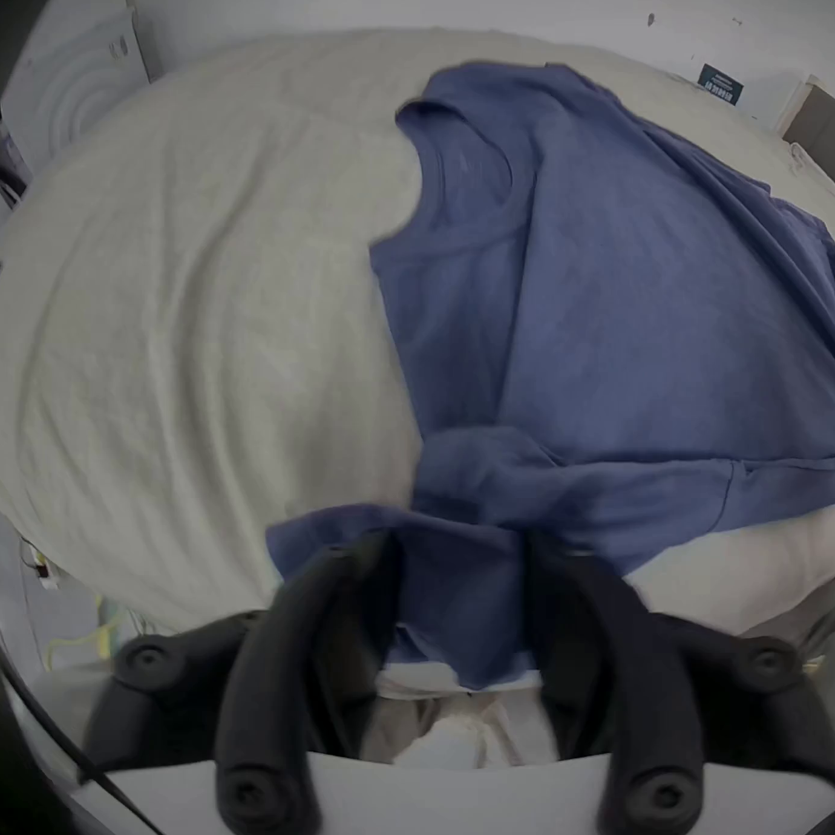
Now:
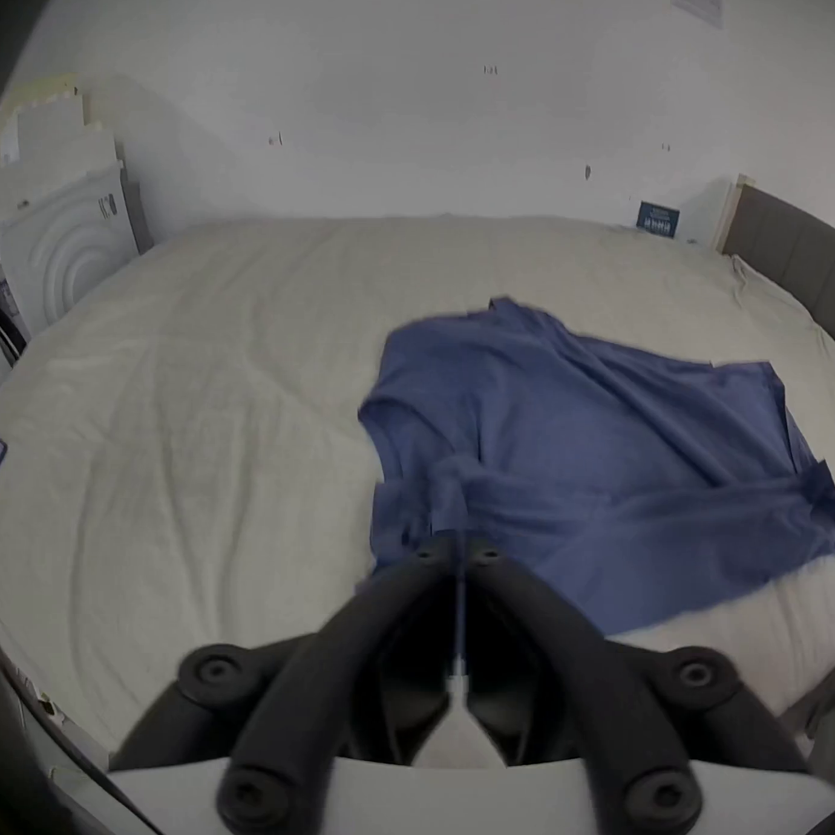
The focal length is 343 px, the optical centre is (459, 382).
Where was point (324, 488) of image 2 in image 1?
[349, 171]
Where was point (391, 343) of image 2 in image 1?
[438, 78]
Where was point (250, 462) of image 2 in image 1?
[265, 162]
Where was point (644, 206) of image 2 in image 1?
[707, 69]
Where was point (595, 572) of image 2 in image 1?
[669, 289]
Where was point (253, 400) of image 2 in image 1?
[275, 124]
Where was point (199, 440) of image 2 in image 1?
[209, 161]
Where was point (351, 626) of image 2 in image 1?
on the gripper
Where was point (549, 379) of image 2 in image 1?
[609, 128]
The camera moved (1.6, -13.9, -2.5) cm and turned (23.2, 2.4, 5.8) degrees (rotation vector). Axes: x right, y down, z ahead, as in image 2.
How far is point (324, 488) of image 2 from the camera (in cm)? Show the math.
Same point in image 1: (349, 171)
Lens distortion: too large to triangulate
Estimated depth ≈ 26.9 cm
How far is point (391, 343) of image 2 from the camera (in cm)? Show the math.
Same point in image 1: (438, 78)
Lens distortion: too large to triangulate
Estimated depth ≈ 39.6 cm
